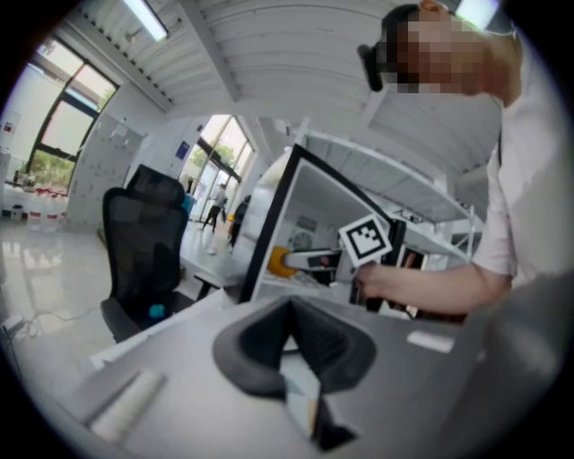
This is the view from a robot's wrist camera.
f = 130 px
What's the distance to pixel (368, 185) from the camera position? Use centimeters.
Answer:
127.1 centimeters
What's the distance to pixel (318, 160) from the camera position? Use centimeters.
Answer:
24.8 centimeters
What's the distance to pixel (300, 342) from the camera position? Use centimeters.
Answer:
8.5 centimeters
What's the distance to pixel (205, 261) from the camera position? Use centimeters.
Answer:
180.1 centimeters
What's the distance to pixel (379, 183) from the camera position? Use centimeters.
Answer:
113.4 centimeters
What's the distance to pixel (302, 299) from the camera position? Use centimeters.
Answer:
10.0 centimeters
